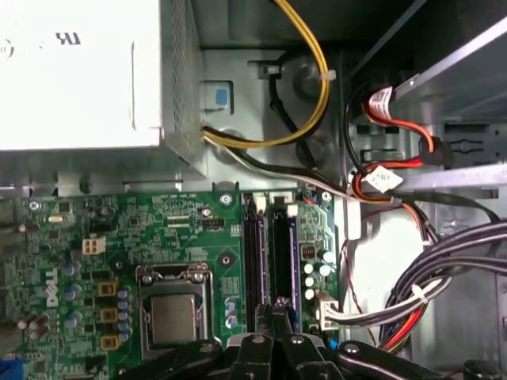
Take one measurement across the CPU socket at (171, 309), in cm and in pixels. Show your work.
Physical size ≈ 5.1 cm
Endpoints: (140, 312), (213, 307)
Apparent size = √((213 - 140)² + (312 - 307)²) = 73 px
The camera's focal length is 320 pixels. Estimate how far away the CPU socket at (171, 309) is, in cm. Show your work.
Depth = focal length × physical size / apparent size = 320 × 5.1 / 73 = 22.4 cm
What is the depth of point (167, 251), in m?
0.223
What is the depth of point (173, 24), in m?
0.106
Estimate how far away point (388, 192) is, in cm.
16.9
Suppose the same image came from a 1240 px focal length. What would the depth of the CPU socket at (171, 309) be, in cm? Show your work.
Depth = focal length × physical size / apparent size = 1240 × 5.1 / 73 = 86.6 cm
